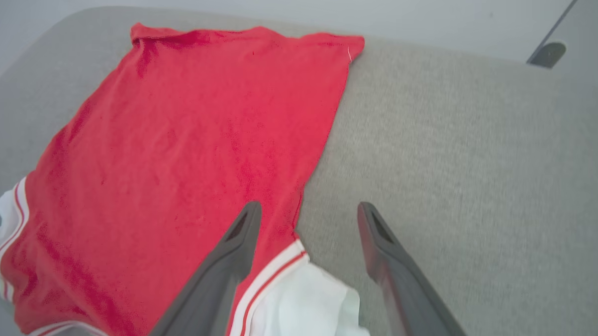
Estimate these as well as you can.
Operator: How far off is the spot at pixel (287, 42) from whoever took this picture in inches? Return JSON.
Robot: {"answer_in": 13.6}
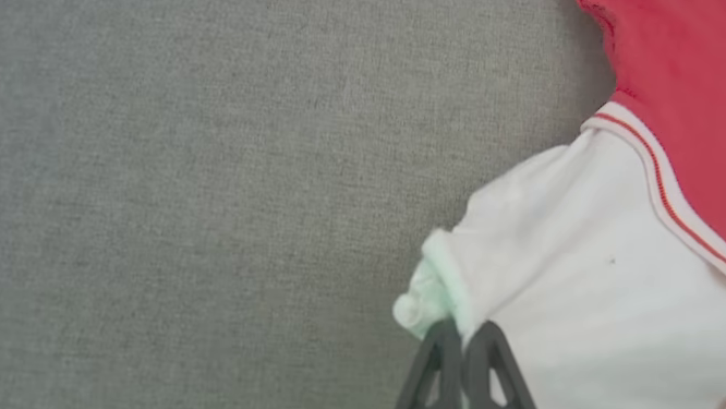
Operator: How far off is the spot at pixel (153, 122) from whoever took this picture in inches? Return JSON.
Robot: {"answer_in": 9.2}
